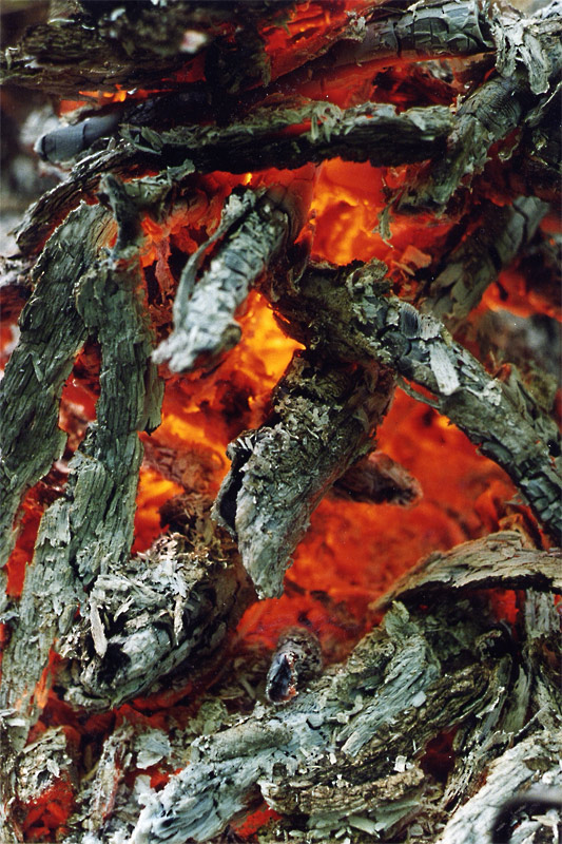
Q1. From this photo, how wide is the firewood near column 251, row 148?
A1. 1.5 inches

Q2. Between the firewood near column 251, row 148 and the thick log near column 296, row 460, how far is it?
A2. 9.7 inches

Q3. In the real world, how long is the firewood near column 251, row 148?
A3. 13.0 inches

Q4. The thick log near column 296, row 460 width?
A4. 3.2 inches

